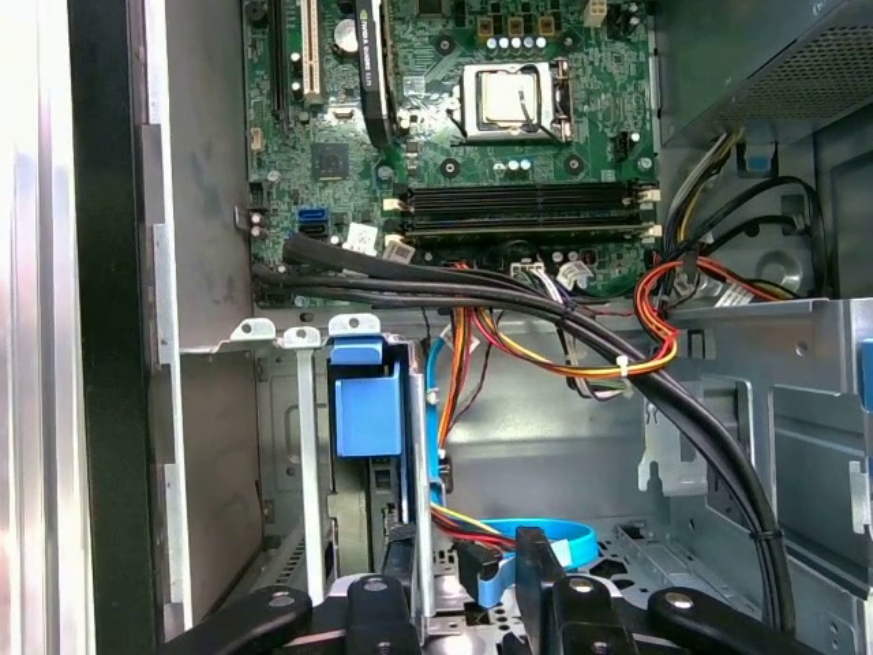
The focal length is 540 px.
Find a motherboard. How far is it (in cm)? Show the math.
Pixel: (438, 133)
Opposite edges: (248, 148), (655, 148)
Span in pixels = 655 - 248 = 407 px
Physical span ≈ 24.3 cm
Distance = focal length × physical span / span in pixels = 540 × 24.3 / 407 = 32.2 cm
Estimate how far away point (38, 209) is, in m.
0.333
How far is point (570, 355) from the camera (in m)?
0.274
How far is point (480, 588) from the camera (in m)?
0.154
